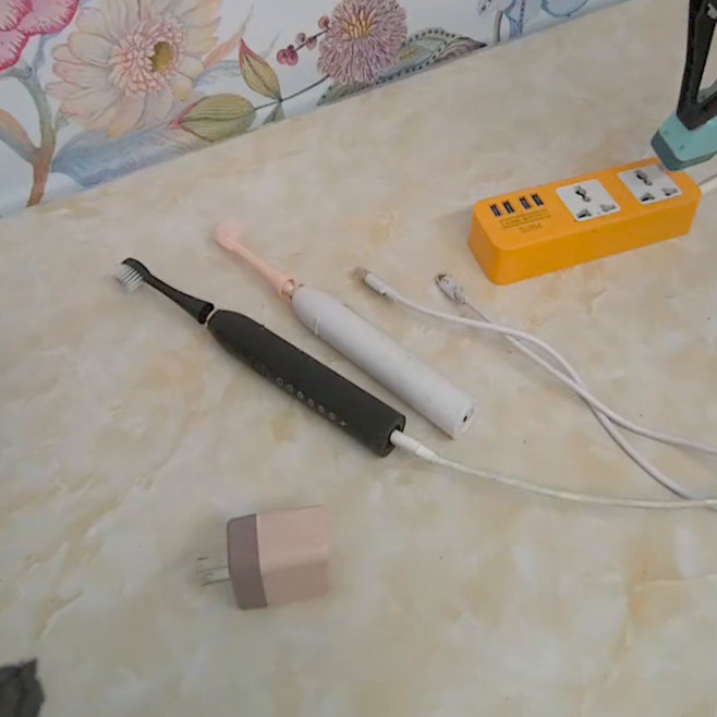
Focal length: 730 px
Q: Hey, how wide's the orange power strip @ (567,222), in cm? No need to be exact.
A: 5 cm.
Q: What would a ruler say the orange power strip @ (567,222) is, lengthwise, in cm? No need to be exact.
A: 17 cm.
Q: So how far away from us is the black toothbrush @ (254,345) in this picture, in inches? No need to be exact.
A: 17 in.
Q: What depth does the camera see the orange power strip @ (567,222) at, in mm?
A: 484 mm.
